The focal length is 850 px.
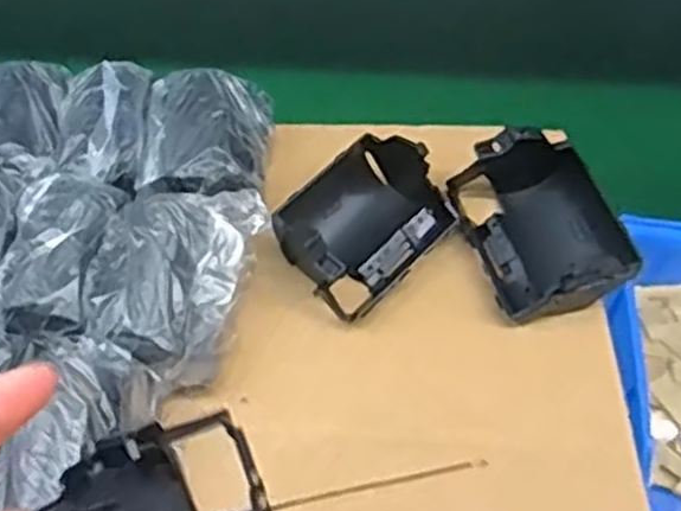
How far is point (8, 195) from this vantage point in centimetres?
35.4

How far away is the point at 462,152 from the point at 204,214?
127 mm

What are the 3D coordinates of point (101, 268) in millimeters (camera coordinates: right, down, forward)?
(-97, 6, 338)

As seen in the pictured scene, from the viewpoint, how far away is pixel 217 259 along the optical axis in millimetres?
352

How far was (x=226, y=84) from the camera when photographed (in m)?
0.392

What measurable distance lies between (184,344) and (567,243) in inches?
6.47

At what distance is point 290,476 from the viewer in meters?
0.340

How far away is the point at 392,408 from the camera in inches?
13.97

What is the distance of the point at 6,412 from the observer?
0.202m

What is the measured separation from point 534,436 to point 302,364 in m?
0.090

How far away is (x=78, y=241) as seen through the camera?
1.116 feet

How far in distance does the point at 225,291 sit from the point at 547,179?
155 millimetres

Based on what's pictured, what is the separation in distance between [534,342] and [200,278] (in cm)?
13.6

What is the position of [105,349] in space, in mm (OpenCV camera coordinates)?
(-90, 36, 322)

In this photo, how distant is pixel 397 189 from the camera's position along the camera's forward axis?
0.394 metres

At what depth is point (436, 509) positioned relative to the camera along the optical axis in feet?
1.106

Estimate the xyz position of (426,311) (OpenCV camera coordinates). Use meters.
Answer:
(0.033, 0.021, 0.374)
